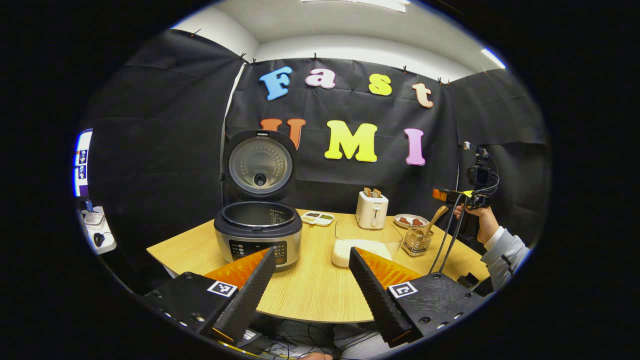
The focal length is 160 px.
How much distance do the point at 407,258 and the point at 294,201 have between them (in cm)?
76.0

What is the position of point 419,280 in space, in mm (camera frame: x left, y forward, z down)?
(-61, 66, 68)

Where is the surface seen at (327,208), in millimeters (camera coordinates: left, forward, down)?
(-46, 1009, 184)

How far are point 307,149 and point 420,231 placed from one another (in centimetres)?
80.6

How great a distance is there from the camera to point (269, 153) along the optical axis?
1.486ft

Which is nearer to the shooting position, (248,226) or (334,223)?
(248,226)

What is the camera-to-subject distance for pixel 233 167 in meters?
0.432

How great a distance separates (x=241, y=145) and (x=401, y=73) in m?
1.361

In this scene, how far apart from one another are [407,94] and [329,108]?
0.621 metres

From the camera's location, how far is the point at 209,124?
31.97 inches

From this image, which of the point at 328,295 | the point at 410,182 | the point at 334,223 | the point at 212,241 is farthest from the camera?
the point at 410,182

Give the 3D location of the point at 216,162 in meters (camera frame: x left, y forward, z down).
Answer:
(0.720, 0.934, -0.159)

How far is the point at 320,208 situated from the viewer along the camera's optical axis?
1010mm

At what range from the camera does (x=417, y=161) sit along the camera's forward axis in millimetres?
918

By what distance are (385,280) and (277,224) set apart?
0.296 meters

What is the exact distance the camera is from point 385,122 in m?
0.943

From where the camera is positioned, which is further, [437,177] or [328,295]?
[437,177]

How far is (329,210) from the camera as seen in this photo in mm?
1010

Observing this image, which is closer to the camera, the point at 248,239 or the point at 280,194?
the point at 248,239

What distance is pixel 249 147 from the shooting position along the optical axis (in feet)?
1.384

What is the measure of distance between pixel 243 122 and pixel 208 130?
0.263m

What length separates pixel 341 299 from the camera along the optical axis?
250mm

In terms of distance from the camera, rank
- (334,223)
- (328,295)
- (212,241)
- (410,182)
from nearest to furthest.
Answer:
(328,295) < (212,241) < (334,223) < (410,182)
